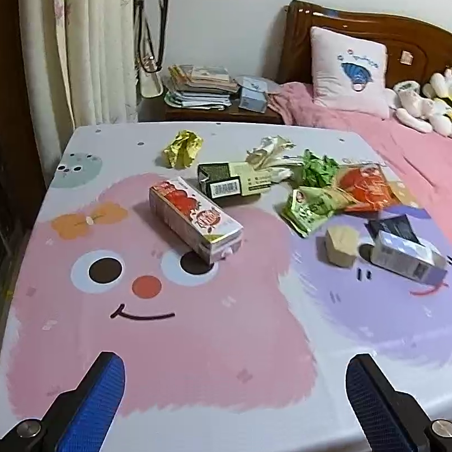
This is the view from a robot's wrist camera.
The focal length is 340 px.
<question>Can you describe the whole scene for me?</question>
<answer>A table covered with a pink and purple cartoon monster print holds several small boxes, crumpled wrappers and a pale wooden-looking block. Behind it are a bed with pink bedding, a pillow and plush toys, along with a stack of papers and a light curtain. Two dark and blue gripper fingers reach in from the bottom of the view.</answer>
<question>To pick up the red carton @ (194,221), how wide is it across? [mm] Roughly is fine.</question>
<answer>63 millimeters</answer>
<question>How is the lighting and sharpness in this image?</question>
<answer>The scene is evenly lit and clear enough to make out the objects, though fine details are a little soft.</answer>
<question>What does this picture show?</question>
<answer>It shows a table with a cartoon-print cover, scattered with small cartons and crumpled wrappers, in a room with a bed, seen from between two gripper fingers.</answer>
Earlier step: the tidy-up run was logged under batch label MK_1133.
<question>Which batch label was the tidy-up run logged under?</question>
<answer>The tidy-up run was logged under batch label MK_1133.</answer>
